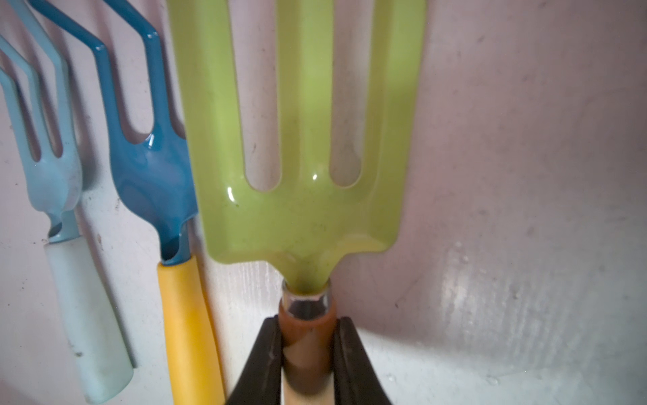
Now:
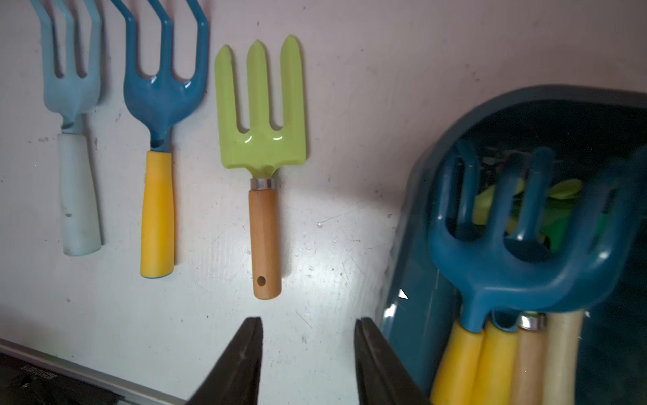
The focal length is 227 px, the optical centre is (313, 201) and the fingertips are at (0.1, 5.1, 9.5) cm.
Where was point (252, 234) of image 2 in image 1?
out of view
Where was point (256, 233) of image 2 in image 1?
out of view
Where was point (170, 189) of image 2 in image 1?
[203, 312]
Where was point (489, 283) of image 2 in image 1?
out of view
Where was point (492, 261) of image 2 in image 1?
out of view
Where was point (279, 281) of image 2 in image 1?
out of view
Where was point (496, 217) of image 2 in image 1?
out of view
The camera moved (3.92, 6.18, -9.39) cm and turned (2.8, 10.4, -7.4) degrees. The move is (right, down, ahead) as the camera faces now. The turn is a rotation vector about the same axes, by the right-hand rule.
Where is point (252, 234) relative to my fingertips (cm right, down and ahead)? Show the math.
Same point in image 1: out of view, so can't triangulate
Estimated depth: about 17.9 cm
Right of the camera: about -4.8 cm
Down from the camera: about 2.4 cm
From the fingertips = (right, down, depth) - fingertips = (-4.8, 2.4, 17.9) - (0.1, 5.1, 9.5) = (-4.9, -2.7, 8.4) cm
Between the fingers? no
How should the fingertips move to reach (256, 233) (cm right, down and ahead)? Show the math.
Same point in image 1: out of view, so can't triangulate
Estimated depth: about 17.7 cm
Right of the camera: about -4.5 cm
Down from the camera: about 2.3 cm
From the fingertips = (right, down, depth) - fingertips = (-4.5, 2.3, 17.7) - (0.1, 5.1, 9.5) = (-4.6, -2.8, 8.2) cm
Between the fingers? no
